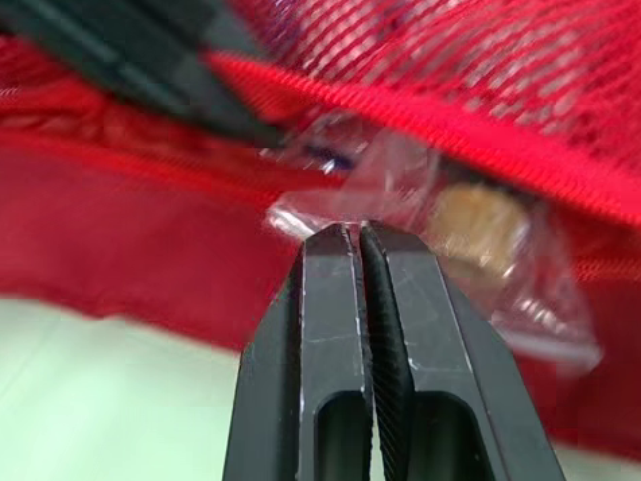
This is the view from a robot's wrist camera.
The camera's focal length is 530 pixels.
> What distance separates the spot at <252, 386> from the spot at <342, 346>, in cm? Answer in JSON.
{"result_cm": 1.2}
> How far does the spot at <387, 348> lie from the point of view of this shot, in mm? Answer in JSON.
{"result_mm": 70}
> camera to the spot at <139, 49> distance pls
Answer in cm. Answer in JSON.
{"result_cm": 11.2}
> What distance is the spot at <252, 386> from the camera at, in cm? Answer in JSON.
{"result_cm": 6.2}
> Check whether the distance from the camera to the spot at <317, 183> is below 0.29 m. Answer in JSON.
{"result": true}
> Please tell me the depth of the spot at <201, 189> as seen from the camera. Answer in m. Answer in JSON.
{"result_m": 0.137}
